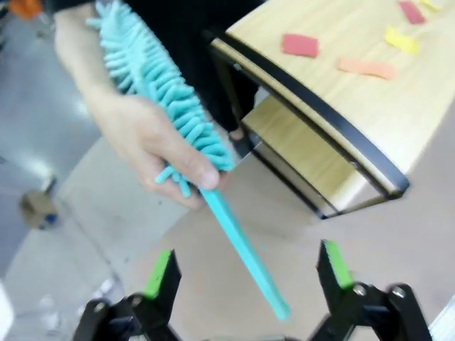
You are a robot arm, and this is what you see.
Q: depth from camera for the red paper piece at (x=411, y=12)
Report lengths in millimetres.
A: 187 millimeters
